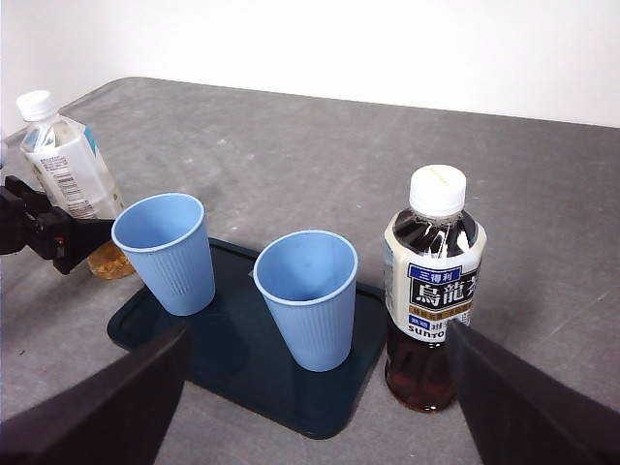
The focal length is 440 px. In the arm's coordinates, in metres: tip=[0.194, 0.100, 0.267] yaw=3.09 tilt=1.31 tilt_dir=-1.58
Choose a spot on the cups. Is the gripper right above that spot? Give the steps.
Cups: at (167, 247)
Going straight down, the gripper lands: below the image
Error right in the image ≈ -0.149 m
Error up in the image ≈ 0.214 m
Image right, in the arm's axes = (cos(yaw), sin(yaw)) = (cos(3.09), sin(3.09)) = (-0.999, 0.052)
Image up, in the arm's axes = (-sin(yaw), cos(yaw)) = (-0.052, -0.999)
Move = error right × image right + error up × image up = -0.149 × (-0.999, 0.052) + 0.214 × (-0.052, -0.999) = (0.138, -0.222) m
Target = tip + move = (0.194, 0.100) + (0.138, -0.222) = (0.332, -0.122) m
Distance to move = √(0.138² + (-0.222)²) = 0.261 m
Lined up (within 0.02 m)? 0.261 ≥ 0.02, so no
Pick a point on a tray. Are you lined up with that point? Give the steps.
Tray: at (243, 368)
Going straight down, the gripper lands: below the image
Error right in the image ≈ -0.102 m
Error up in the image ≈ 0.164 m
Image right, in the arm's axes = (cos(yaw), sin(yaw)) = (cos(3.09), sin(3.09)) = (-0.999, 0.052)
Image up, in the arm's axes = (-sin(yaw), cos(yaw)) = (-0.052, -0.999)
Move = error right × image right + error up × image up = -0.102 × (-0.999, 0.052) + 0.164 × (-0.052, -0.999) = (0.093, -0.169) m
Target = tip + move = (0.194, 0.100) + (0.093, -0.169) = (0.287, -0.069) m
Distance to move = √(0.093² + (-0.169)²) = 0.193 m
Lined up (within 0.02 m)? 0.193 ≥ 0.02, so no
